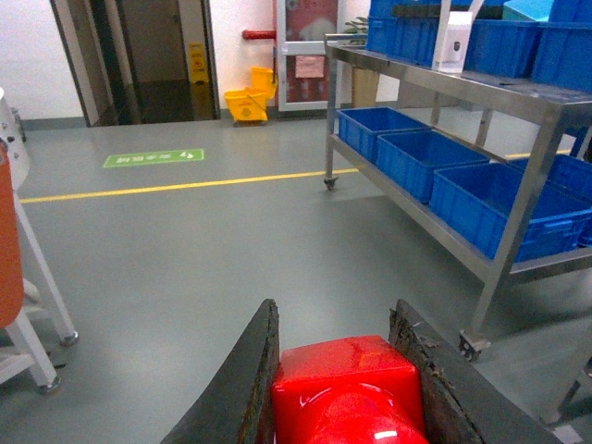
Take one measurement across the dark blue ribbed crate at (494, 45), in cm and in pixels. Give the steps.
True size ≈ 23.7 cm
Edge pixels: (470, 41), (536, 52)
Size in pixels = sqrt((536 - 470)^2 + (52 - 41)^2) = 67 px
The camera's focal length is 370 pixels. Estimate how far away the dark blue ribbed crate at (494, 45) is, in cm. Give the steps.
Distance = focal length * true size / size in pixels = 370 * 23.7 / 67 = 130.9 cm
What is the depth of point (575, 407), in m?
1.202
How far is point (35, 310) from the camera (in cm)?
132.1
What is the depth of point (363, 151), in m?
2.016
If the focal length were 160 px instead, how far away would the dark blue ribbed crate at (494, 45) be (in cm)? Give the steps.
Distance = focal length * true size / size in pixels = 160 * 23.7 / 67 = 56.6 cm
